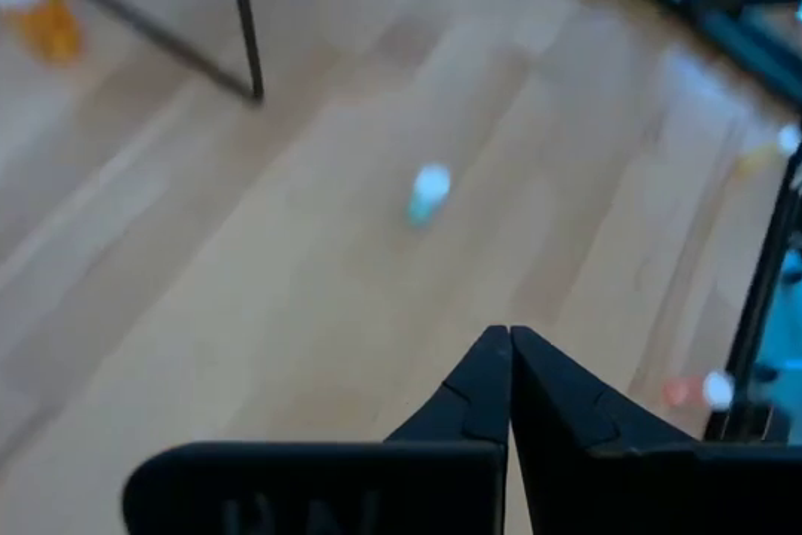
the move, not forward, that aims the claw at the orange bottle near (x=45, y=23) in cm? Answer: It needs 30.7cm left and 10.7cm up.
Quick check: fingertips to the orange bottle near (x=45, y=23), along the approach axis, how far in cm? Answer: Approx. 28.3cm.
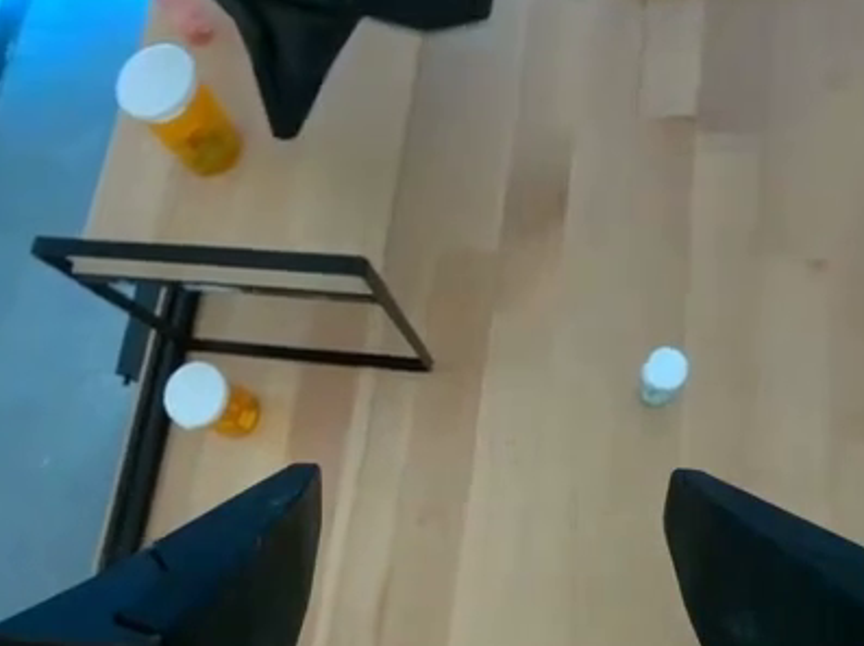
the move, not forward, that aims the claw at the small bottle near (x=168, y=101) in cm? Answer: It needs 15.5cm left and 6.8cm up.
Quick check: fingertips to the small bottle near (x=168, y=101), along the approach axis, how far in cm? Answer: Approx. 31.4cm.
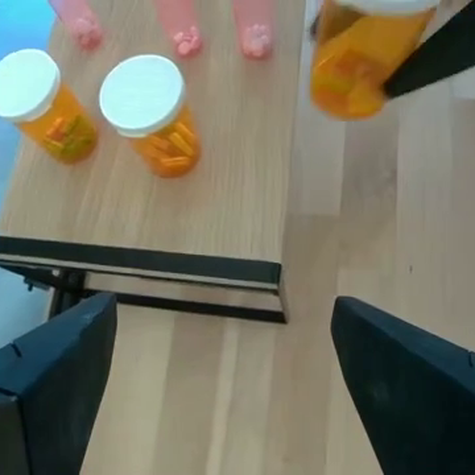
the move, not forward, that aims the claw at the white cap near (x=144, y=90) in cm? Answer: It needs 3.3cm left and 5.4cm up.
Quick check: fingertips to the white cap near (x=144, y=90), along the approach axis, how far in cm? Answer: Approx. 14.7cm.
